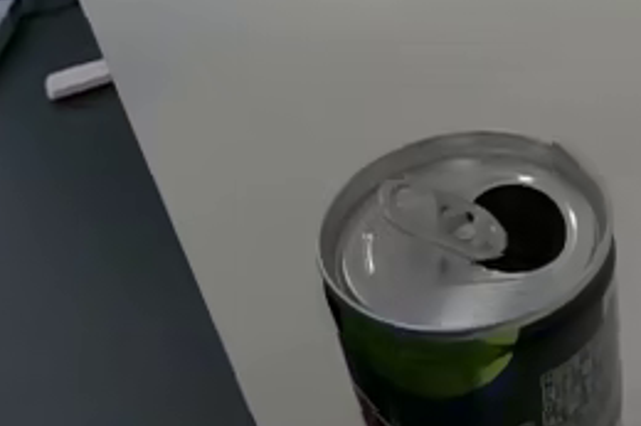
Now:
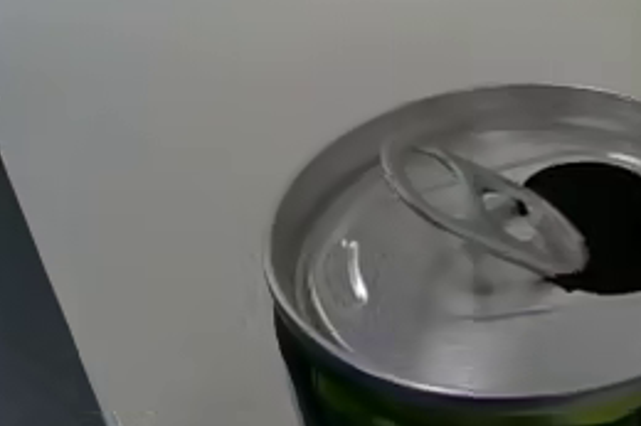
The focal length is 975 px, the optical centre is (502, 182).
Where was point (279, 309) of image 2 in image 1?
[325, 281]
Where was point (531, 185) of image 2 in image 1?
[478, 201]
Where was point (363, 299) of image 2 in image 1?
[372, 272]
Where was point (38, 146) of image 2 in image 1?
[160, 117]
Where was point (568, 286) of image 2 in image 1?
[490, 267]
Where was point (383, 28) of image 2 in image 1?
[437, 12]
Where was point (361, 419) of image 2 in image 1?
[368, 339]
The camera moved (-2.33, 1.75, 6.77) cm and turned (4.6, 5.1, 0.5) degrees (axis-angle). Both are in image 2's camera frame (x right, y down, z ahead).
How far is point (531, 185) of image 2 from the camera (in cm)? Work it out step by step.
In image 1: (478, 201)
Lens distortion: small
Corrected for the turn = (478, 201) rotated by (-4.6, -5.1, -0.5) degrees = (391, 281)
Parallax in x = 391 − 531 = -140 px
Pixels from centre = 391 − 502 = -111 px
Depth = (focal length × move right − pixels from centre × move ahead) / parallax = (975 × (-2.33) − (-111) × 6.77) / (-140) = (-2271.75 − (-751.47)) / (-140) = -1520.28 / (-140) = 10.9 cm
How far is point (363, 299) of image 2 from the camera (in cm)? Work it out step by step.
In image 1: (372, 272)
Lens distortion: small
Corrected for the turn = (372, 272) rotated by (-4.6, -5.1, -0.5) degrees = (282, 355)
Parallax in x = 282 − 363 = -81 px
Pixels from centre = 282 − 502 = -220 px
Depth = (focal length × move right − pixels from centre × move ahead) / parallax = (975 × (-2.33) − (-220) × 6.77) / (-81) = (-2271.75 − (-1489.4)) / (-81) = -782.35 / (-81) = 9.7 cm
